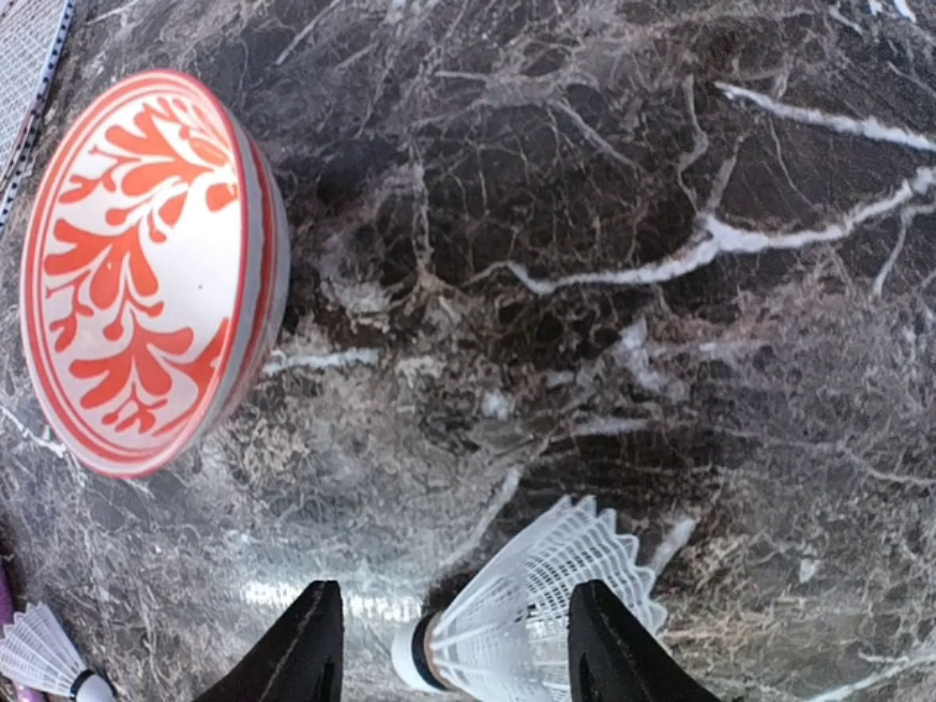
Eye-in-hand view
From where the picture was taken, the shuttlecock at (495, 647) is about 0.129 meters away.
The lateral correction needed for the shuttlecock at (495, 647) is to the right.
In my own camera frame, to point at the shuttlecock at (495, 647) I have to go down.
